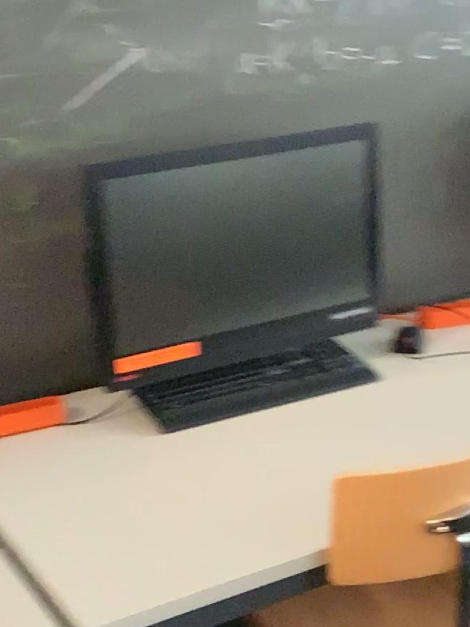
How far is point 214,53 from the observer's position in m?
2.10

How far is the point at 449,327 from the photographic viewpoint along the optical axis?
2345 millimetres

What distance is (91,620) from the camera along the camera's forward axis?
1425 millimetres

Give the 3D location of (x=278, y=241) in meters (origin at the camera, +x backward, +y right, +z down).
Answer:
(-2.04, 0.08, -0.13)

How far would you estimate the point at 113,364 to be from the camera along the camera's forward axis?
197 centimetres

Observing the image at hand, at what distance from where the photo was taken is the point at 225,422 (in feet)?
6.44

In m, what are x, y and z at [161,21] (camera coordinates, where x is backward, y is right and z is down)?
(-2.03, -0.13, -0.52)

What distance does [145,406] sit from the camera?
201cm

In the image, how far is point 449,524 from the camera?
5.19 ft

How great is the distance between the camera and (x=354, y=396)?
6.75 ft

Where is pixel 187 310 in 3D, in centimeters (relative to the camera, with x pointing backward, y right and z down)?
(-198, -8, 0)

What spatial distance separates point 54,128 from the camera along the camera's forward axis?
1.97 metres
